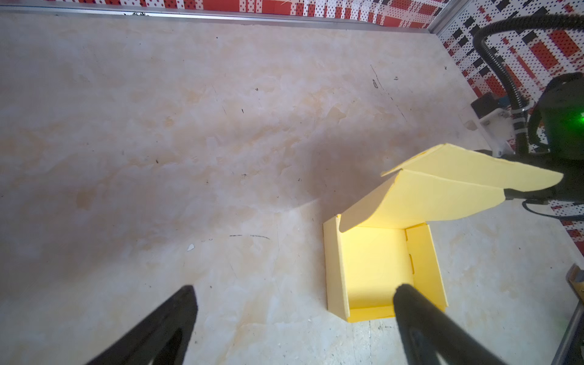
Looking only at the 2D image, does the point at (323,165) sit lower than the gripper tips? No.
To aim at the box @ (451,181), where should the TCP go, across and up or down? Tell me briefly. Jog 14.7 centimetres right and 0.0 centimetres up.
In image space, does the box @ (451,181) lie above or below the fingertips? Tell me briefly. The box @ (451,181) appears above the fingertips in the photo.
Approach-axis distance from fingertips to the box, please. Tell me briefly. About 10.8 centimetres, forward only.
